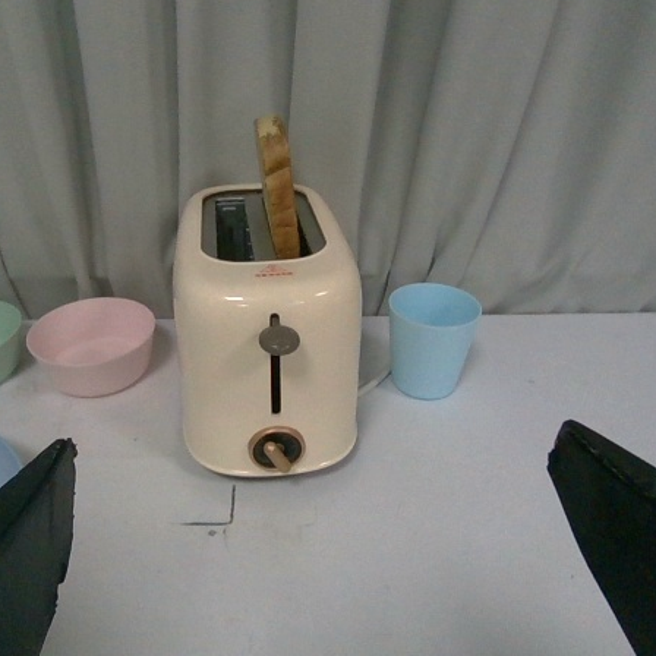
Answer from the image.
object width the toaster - 122 millimetres.
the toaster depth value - 350 millimetres.
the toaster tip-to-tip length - 199 millimetres.
